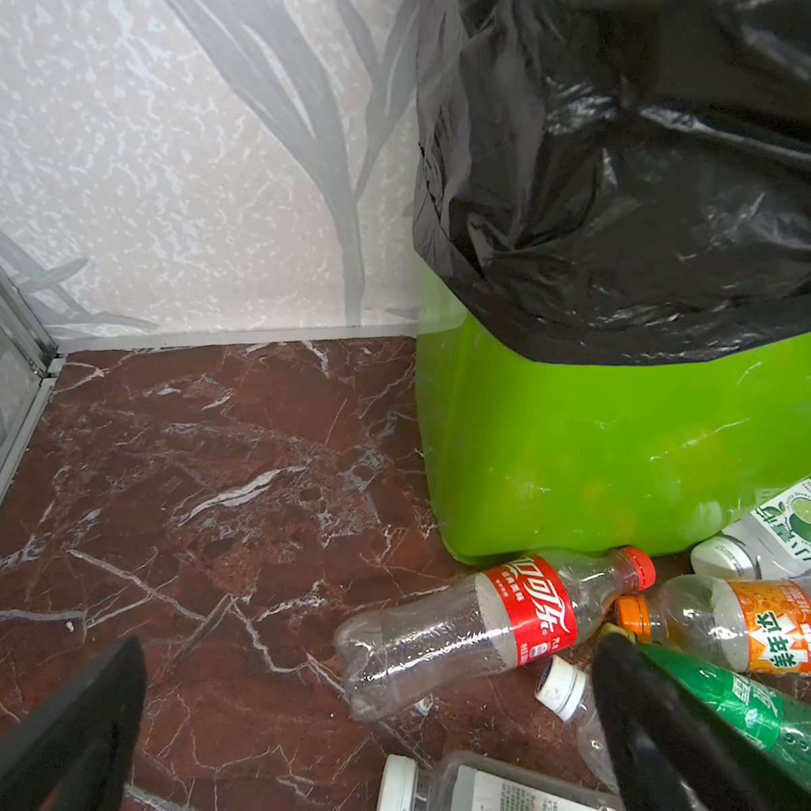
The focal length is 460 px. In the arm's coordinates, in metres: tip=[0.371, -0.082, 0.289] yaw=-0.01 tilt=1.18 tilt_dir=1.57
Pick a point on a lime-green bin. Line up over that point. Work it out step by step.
Lime-green bin: pixel (637, 457)
Where the gripper would land: (368, 775)
Gap right in the picture ≈ 0.148 m
Gap up in the picture ≈ 0.117 m
Picture right, in the arm's axes = (cos(yaw), sin(yaw)) = (cos(-0.01), sin(-0.01)) = (1.000, -0.010)
Picture up, in the arm's axes = (-sin(yaw), cos(yaw)) = (0.010, 1.000)
Move = gap right × picture right + gap up × picture up = 0.148 × (1.000, -0.010) + 0.117 × (0.010, 1.000) = (0.149, 0.116) m
Target = tip + move = (0.371, -0.082) + (0.149, 0.116) = (0.520, 0.034) m
Distance to move = √(0.149² + 0.116²) = 0.189 m
Lined up before the move (within 0.02 m)? 0.189 ≥ 0.02, so no
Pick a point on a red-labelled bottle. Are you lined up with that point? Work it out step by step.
Red-labelled bottle: pixel (468, 626)
Where the gripper would land: (368, 775)
Gap right in the picture ≈ 0.068 m
Gap up in the picture ≈ 0.071 m
Picture right, in the arm's axes = (cos(yaw), sin(yaw)) = (cos(-0.01), sin(-0.01)) = (1.000, -0.010)
Picture up, in the arm's axes = (-sin(yaw), cos(yaw)) = (0.010, 1.000)
Move = gap right × picture right + gap up × picture up = 0.068 × (1.000, -0.010) + 0.071 × (0.010, 1.000) = (0.069, 0.070) m
Target = tip + move = (0.371, -0.082) + (0.069, 0.070) = (0.440, -0.012) m
Distance to move = √(0.069² + 0.070²) = 0.098 m
Lined up (within 0.02 m)? 0.098 ≥ 0.02, so no
